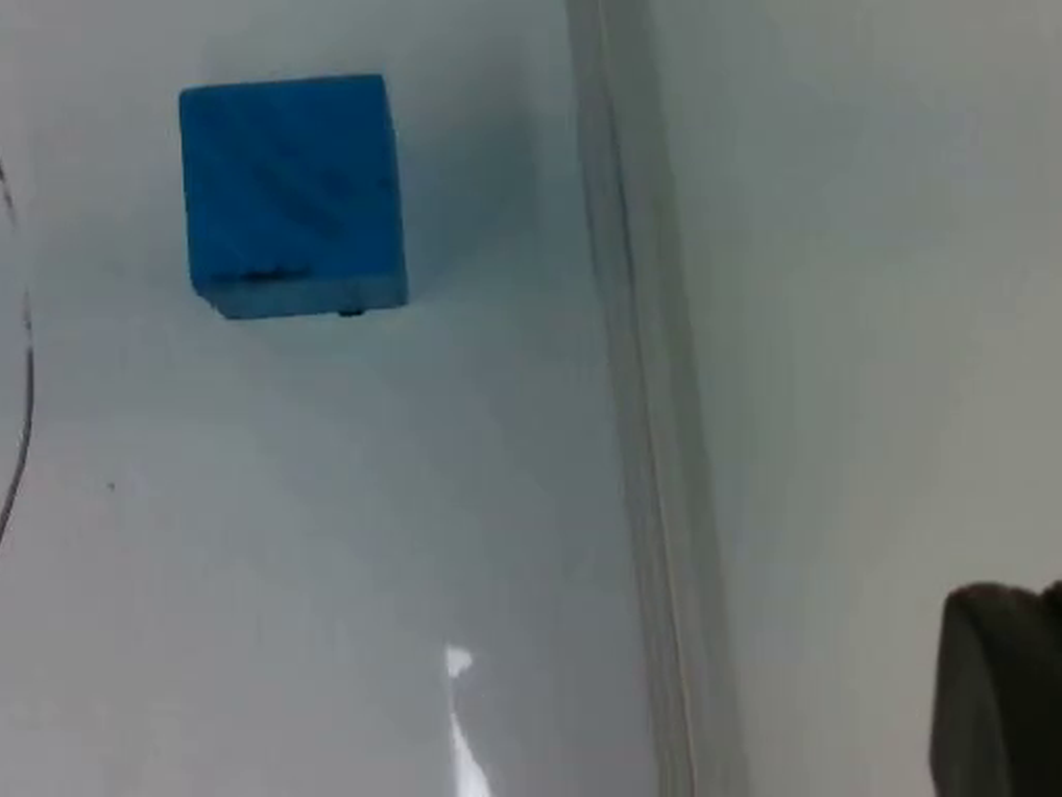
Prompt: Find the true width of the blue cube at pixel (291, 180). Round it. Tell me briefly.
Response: Best guess: 0.05 m.

